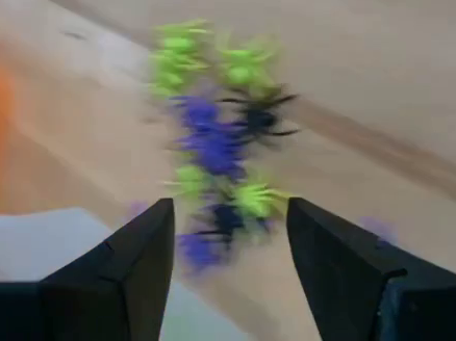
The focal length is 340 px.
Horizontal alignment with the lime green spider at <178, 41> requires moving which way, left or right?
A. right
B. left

B

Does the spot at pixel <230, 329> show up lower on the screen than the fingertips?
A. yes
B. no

A

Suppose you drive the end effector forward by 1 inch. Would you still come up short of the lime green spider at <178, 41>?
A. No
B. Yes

B

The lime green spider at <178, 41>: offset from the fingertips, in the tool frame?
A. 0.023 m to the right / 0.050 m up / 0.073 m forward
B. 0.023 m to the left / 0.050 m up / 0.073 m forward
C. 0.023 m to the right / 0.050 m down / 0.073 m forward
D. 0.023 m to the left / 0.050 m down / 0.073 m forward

B

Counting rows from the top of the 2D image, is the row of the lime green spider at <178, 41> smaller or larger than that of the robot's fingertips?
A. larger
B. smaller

B

